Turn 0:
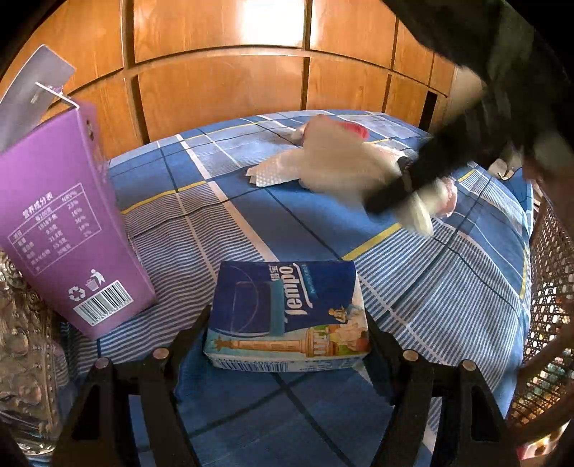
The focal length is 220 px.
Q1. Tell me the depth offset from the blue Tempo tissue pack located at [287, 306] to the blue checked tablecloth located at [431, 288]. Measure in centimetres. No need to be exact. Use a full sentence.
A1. Relative to the camera, the blue checked tablecloth located at [431, 288] is deeper than the blue Tempo tissue pack located at [287, 306] by 4 centimeters.

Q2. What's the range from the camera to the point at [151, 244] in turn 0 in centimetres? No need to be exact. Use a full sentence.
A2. From where the picture was taken, the point at [151, 244] in turn 0 is about 15 centimeters away.

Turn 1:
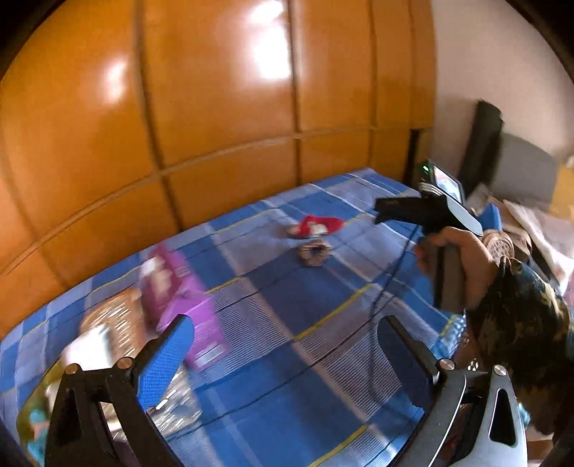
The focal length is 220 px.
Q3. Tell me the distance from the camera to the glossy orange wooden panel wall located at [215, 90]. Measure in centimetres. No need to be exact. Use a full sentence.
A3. The distance from the camera to the glossy orange wooden panel wall located at [215, 90] comes out to 39 centimeters.

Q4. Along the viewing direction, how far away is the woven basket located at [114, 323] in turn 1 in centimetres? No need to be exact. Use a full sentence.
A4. The z-distance from the camera to the woven basket located at [114, 323] in turn 1 is 19 centimeters.

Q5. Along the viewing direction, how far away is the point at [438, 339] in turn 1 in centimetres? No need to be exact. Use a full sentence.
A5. The distance from the camera to the point at [438, 339] in turn 1 is 26 centimeters.

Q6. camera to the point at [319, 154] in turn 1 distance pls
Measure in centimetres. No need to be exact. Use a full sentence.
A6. The point at [319, 154] in turn 1 is at a depth of 67 centimeters.

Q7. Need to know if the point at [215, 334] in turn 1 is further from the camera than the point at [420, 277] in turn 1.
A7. no

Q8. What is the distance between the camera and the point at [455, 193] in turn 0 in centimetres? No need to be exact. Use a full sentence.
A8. Along the camera's viewing axis, the point at [455, 193] in turn 0 is 17 centimeters out.

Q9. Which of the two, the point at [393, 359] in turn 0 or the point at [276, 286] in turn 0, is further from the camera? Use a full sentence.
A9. Between the point at [393, 359] in turn 0 and the point at [276, 286] in turn 0, the one lying at greater depth is the point at [276, 286] in turn 0.

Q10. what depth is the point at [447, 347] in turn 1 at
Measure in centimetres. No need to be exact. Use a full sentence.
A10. From where the picture was taken, the point at [447, 347] in turn 1 is about 25 centimeters away.

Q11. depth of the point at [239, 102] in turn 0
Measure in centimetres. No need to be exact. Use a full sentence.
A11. The range from the camera to the point at [239, 102] in turn 0 is 38 centimeters.

